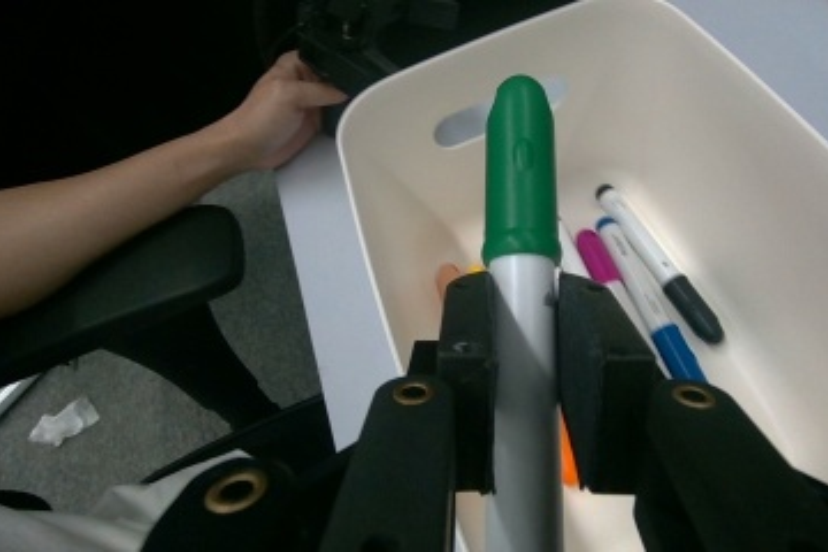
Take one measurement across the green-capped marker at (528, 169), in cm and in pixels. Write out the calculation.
Physical span ≈ 1.7 cm
Edge pixels: (486, 169), (555, 169)
Span in the image = 555 − 486 = 69 px
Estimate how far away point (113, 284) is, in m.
0.37
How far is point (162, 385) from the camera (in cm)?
115.9
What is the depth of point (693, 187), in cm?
29.8
